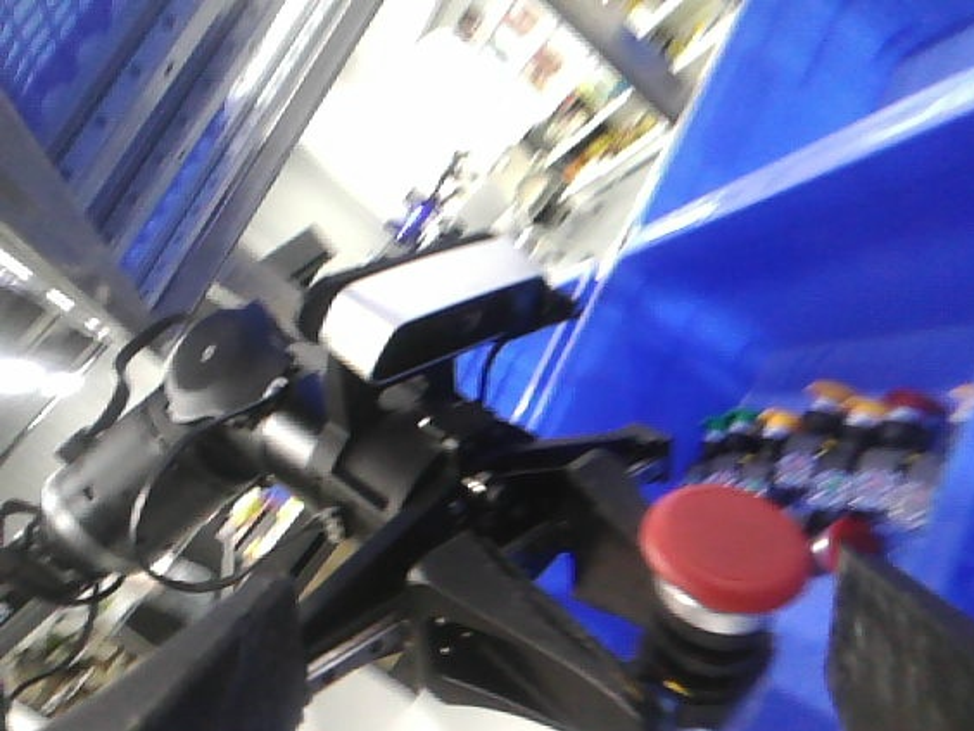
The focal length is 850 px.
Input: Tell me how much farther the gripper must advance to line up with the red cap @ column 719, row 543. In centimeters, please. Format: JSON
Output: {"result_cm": 7.1}
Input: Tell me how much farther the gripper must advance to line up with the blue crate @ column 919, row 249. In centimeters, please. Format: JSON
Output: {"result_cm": 37.9}
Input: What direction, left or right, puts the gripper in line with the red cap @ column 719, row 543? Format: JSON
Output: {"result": "right"}
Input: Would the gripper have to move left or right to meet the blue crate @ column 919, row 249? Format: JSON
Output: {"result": "right"}
